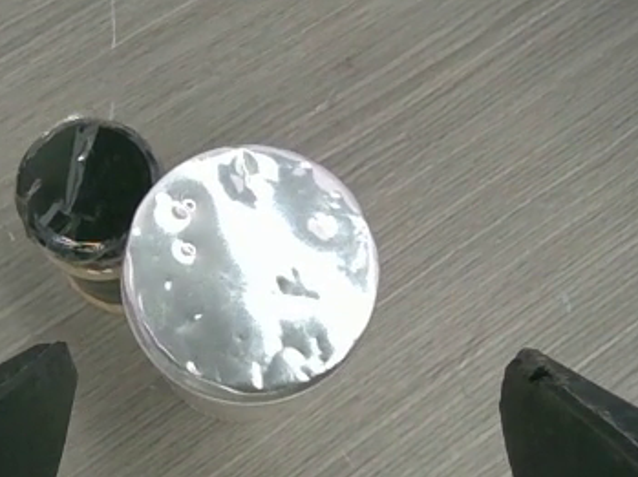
Question: Looking at the picture, what's the actual width of the shaker at pixel <249, 262>? Answer in centimetres.
Answer: 5.6 cm

Question: What depth does the camera see the shaker at pixel <249, 262> at? Answer in centimetres.
Answer: 17.2 cm

